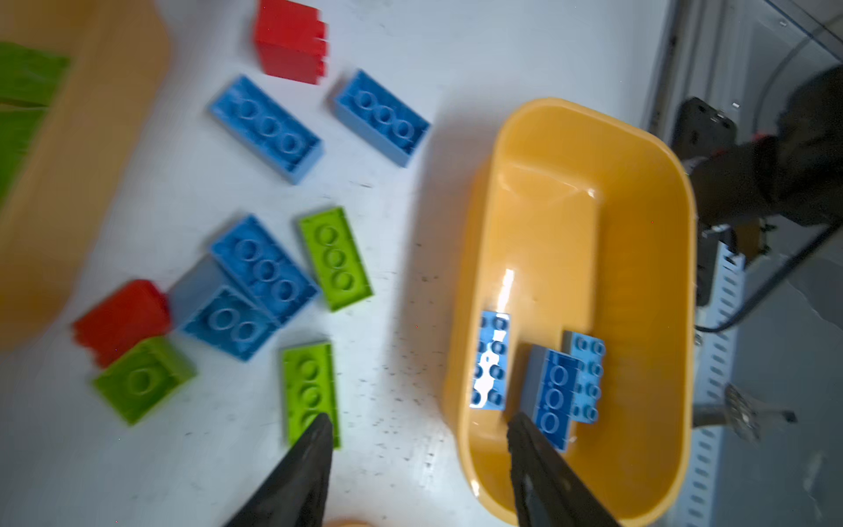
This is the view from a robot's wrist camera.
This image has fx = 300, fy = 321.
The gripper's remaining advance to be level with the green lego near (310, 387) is 8 centimetres.
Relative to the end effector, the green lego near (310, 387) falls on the left.
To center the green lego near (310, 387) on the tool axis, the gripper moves 7 centimetres left and 7 centimetres down.
